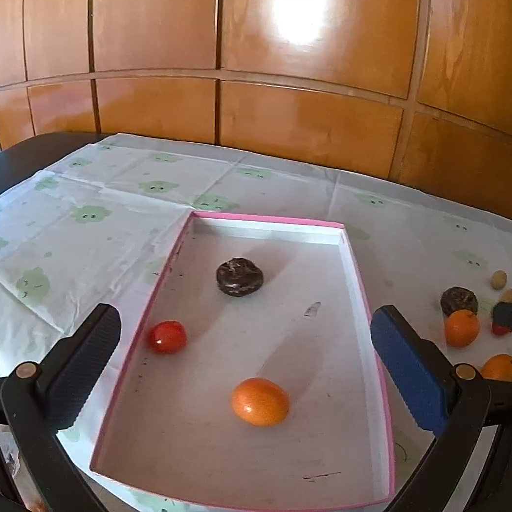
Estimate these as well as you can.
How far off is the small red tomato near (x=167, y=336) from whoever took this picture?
21.9 centimeters from the camera.
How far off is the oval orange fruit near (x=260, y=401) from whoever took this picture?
16.8 centimeters from the camera.
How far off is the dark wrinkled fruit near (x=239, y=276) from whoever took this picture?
27.6 centimeters from the camera.
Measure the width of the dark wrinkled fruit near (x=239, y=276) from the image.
About 4.4 centimeters, judging by the image.
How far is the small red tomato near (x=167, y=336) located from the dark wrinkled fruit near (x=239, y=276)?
Around 8.9 centimeters.
